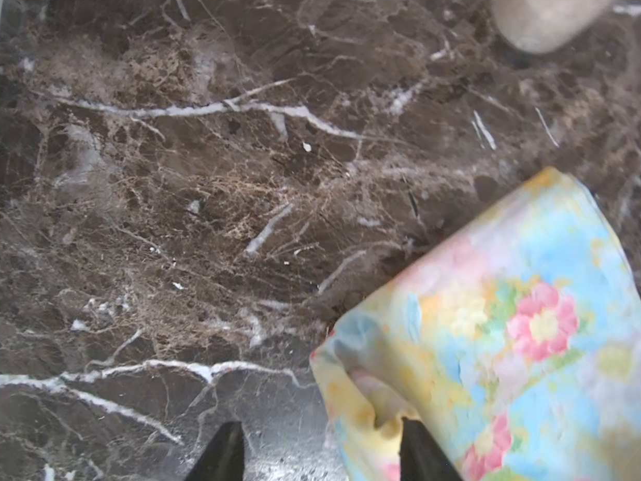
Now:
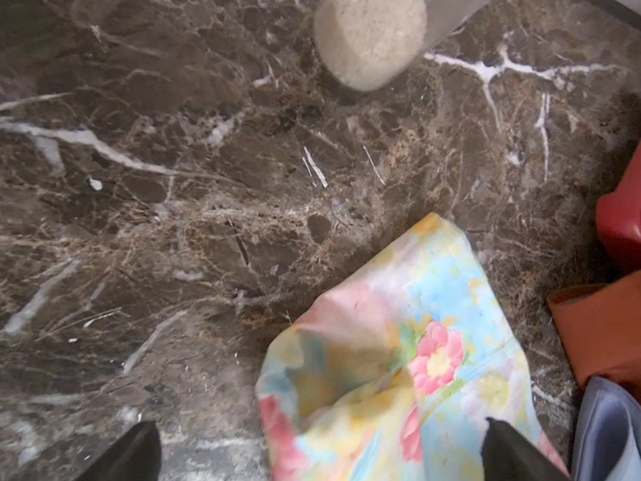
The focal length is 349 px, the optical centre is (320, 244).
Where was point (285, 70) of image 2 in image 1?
[460, 42]
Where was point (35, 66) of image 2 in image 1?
[272, 60]
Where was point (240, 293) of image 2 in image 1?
[409, 240]
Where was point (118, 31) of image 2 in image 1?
[327, 27]
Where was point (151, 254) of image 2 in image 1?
[341, 202]
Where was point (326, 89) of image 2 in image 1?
[500, 55]
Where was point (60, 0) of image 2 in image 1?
[290, 10]
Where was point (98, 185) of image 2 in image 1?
[308, 148]
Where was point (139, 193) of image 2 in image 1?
[335, 154]
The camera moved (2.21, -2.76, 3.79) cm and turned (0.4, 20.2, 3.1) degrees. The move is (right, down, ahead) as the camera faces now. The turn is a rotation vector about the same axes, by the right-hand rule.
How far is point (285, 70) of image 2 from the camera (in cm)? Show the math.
Same point in image 1: (460, 42)
Lens distortion: small, but non-square pixels can throw off triangulation
Estimated depth ≈ 21.2 cm
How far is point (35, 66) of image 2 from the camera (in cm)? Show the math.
Same point in image 1: (272, 60)
Lens distortion: small, but non-square pixels can throw off triangulation
Estimated depth ≈ 16.7 cm
